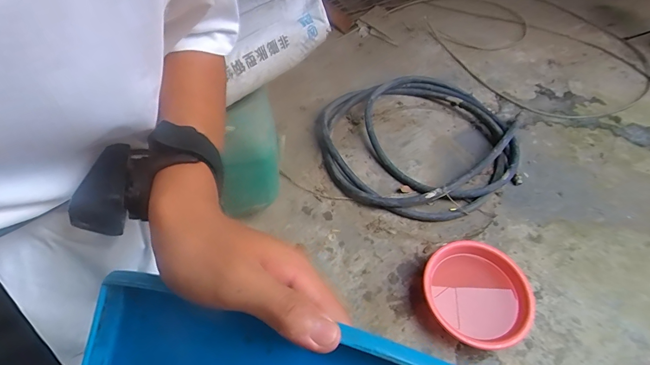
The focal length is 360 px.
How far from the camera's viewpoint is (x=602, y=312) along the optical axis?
1.331 metres

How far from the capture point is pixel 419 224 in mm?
1471

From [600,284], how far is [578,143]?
35.18 inches

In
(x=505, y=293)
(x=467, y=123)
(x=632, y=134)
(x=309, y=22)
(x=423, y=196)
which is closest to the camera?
(x=309, y=22)

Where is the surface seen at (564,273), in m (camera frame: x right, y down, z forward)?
(0.930, 0.354, 1.417)

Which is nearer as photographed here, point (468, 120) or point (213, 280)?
point (213, 280)

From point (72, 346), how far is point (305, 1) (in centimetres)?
87.9

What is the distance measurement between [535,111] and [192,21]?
2.223 metres

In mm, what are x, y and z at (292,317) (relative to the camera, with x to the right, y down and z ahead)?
(-15, 62, 169)

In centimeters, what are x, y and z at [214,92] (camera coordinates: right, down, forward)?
(-9.2, -7.5, 30.4)

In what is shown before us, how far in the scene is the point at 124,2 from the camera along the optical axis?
0.601ft

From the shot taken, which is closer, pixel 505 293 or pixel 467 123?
pixel 505 293

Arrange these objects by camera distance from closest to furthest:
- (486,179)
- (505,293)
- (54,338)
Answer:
(54,338), (505,293), (486,179)

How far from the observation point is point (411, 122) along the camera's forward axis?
178.9 centimetres

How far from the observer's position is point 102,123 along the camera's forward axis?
0.221 metres

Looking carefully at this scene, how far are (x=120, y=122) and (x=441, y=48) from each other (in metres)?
2.192

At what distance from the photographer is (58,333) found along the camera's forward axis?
29.5 cm

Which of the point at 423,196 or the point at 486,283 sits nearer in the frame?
the point at 486,283

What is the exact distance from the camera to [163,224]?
0.202 meters

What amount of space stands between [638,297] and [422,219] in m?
0.842

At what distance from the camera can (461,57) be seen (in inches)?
86.28

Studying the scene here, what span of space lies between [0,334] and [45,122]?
0.599 feet

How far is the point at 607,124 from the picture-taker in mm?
2168
